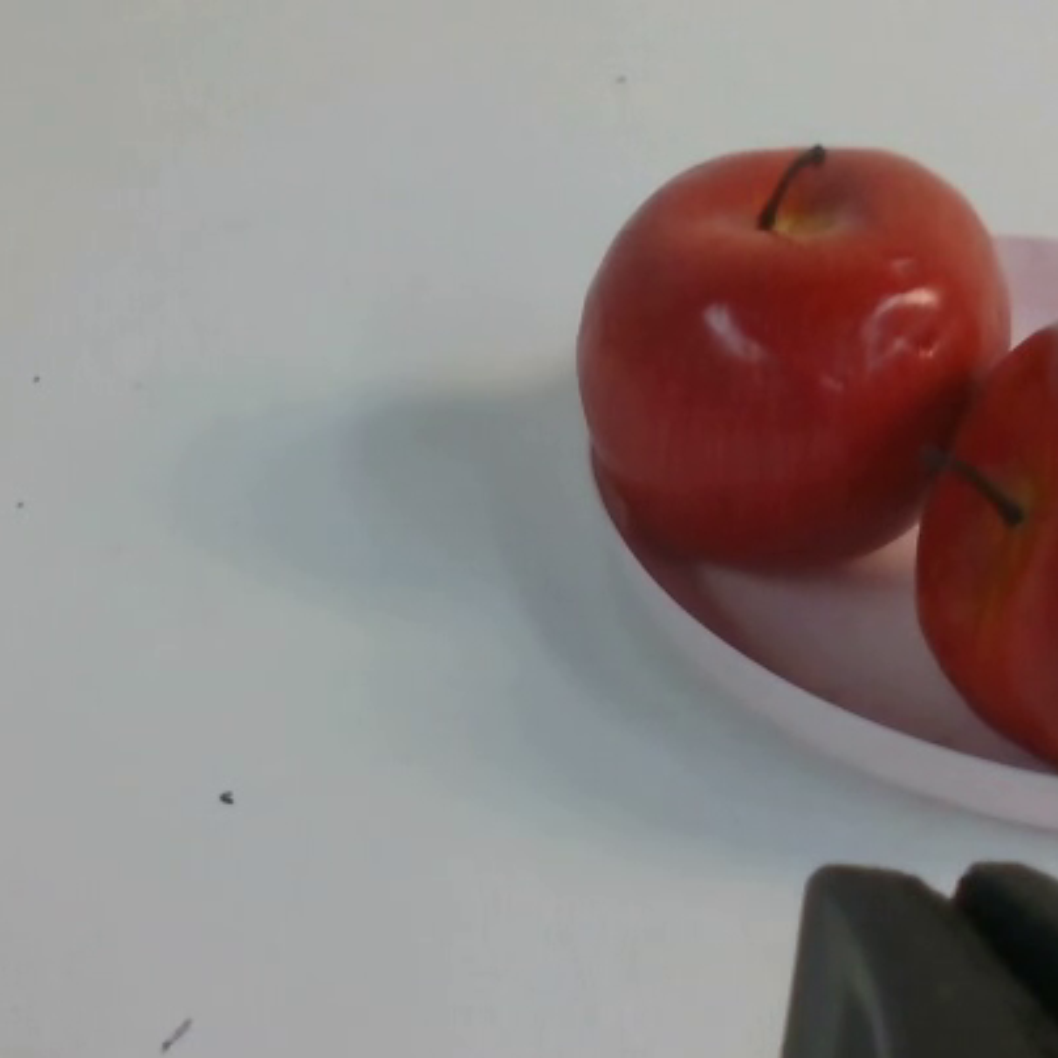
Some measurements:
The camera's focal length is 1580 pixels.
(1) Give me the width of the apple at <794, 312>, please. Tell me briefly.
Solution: Looks like 3.1 inches.
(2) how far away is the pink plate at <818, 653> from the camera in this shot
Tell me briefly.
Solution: About 12.1 inches from the camera.
